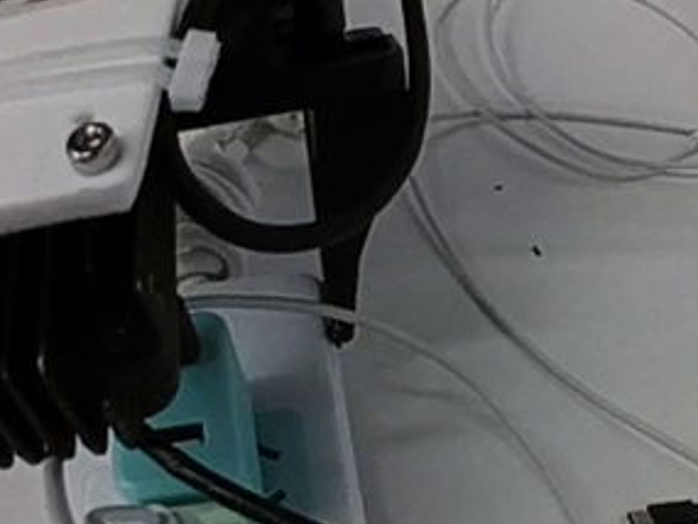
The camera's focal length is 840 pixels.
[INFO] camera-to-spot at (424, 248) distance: 0.299 meters
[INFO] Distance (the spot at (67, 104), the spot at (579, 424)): 0.202 meters
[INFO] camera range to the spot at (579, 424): 0.263 meters
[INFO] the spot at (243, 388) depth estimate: 0.185 meters
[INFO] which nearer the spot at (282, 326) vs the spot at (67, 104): The spot at (67, 104)
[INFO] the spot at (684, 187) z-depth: 0.342 meters
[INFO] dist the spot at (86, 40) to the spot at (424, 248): 0.190 meters
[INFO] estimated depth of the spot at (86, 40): 0.124 meters
